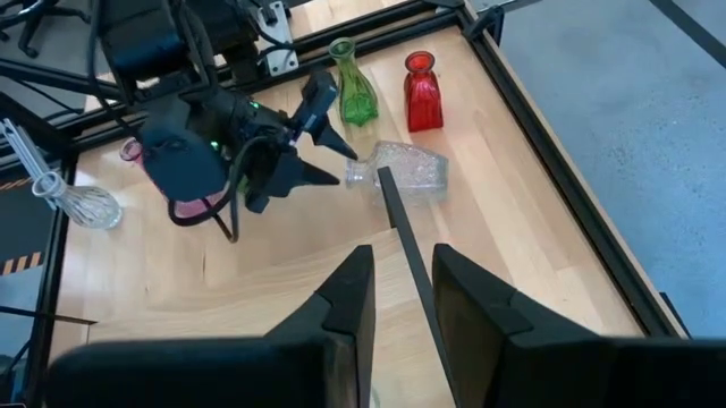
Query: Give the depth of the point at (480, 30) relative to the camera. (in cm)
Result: about 58.6 centimeters
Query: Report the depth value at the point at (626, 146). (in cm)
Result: about 137.5 centimeters
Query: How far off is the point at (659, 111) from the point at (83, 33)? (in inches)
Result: about 123.0 inches
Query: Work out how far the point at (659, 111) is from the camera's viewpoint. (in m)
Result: about 1.413 meters
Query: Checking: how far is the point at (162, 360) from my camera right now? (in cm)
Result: about 3.6 centimeters
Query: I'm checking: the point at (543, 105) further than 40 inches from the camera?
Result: yes
